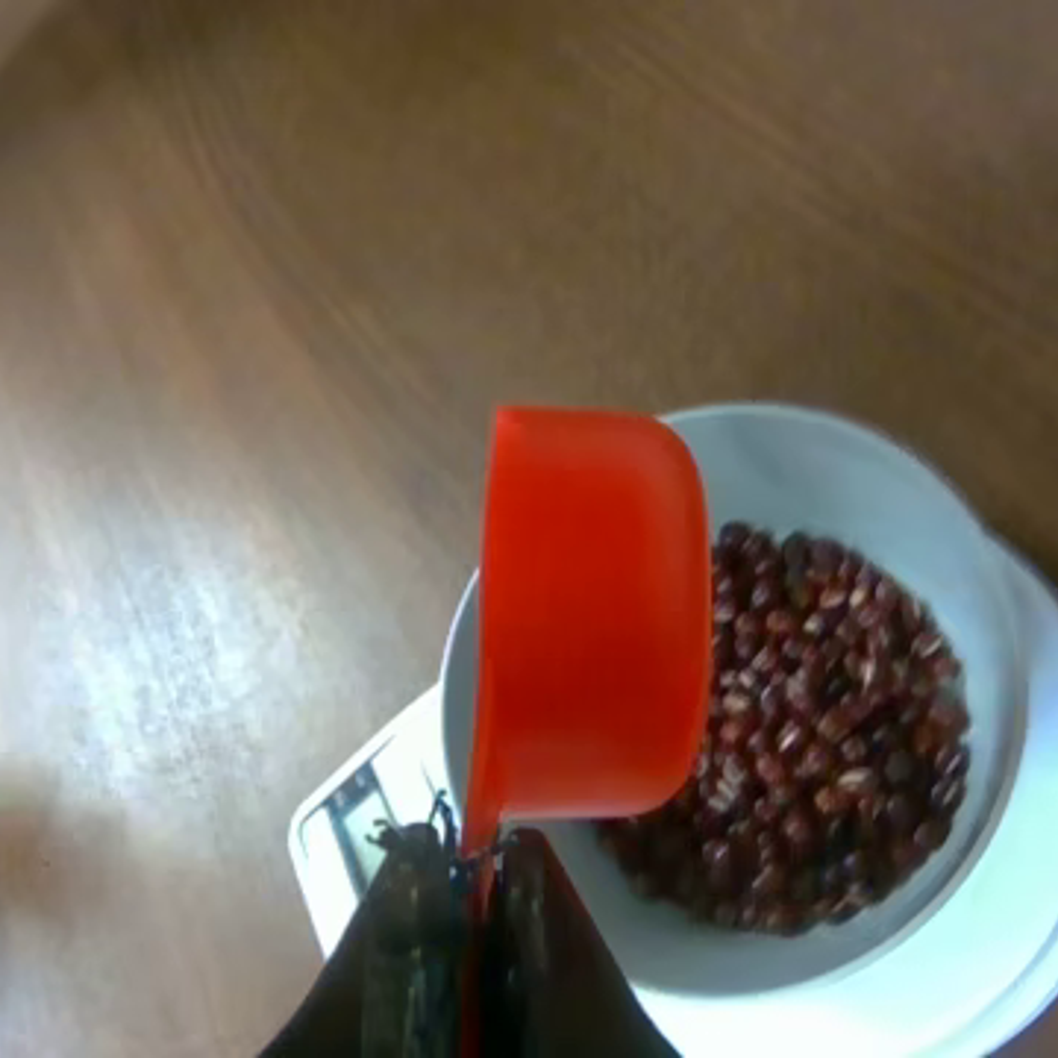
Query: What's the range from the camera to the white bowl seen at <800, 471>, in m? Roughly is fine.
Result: 0.21 m.
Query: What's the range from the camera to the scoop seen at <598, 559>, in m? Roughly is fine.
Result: 0.11 m.
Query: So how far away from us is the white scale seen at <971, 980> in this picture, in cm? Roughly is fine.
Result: 19 cm.
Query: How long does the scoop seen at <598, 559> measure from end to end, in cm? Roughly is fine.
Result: 5 cm.
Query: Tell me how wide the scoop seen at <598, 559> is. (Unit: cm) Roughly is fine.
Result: 3 cm.
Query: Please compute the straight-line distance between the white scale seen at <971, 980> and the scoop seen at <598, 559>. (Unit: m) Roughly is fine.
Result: 0.14 m.
